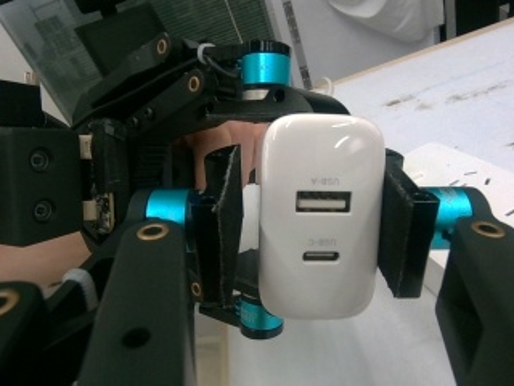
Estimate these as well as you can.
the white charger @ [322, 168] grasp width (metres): 0.032
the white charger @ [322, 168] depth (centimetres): 8.9
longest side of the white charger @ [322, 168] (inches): 2.1
